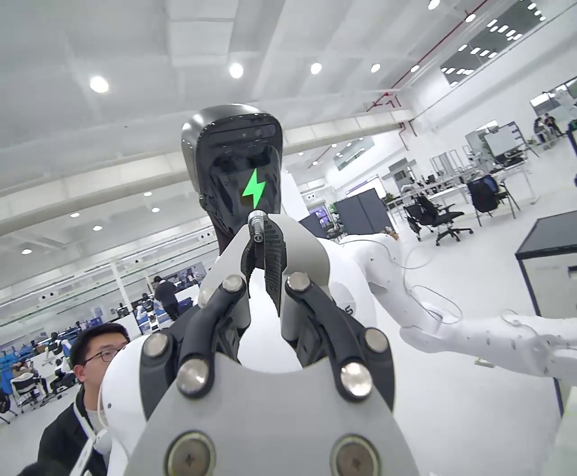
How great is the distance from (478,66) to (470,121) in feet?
4.318

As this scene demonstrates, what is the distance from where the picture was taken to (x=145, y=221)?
6.292m

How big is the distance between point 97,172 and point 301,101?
4825 millimetres

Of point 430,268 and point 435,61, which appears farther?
point 435,61

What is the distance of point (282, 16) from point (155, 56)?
2093 millimetres

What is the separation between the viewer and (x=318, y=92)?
5.185 m

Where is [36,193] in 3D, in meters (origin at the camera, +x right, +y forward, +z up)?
(-4.680, 4.114, 0.746)

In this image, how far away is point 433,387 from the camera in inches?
49.61

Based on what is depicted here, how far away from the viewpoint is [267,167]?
36.8 centimetres

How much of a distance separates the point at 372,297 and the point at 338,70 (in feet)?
19.503

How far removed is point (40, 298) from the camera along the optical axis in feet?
18.171

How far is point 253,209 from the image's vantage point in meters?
0.381

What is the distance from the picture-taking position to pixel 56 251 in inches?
228.13

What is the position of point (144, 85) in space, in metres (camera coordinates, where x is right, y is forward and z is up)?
(-2.108, 3.457, 2.382)

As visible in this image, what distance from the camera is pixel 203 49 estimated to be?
3299 mm

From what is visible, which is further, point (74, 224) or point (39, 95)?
point (74, 224)

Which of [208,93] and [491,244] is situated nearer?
[491,244]
